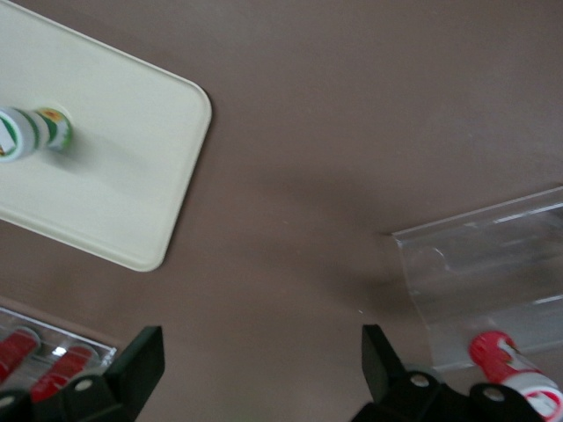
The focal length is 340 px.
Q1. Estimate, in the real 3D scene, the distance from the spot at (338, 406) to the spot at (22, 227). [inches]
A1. 21.6in

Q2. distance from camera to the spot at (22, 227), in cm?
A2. 46.8cm

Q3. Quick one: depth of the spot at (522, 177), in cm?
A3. 42.4cm

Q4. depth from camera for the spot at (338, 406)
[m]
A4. 0.553m

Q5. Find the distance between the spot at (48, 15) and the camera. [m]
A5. 0.387m

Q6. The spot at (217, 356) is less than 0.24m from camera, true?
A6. nope

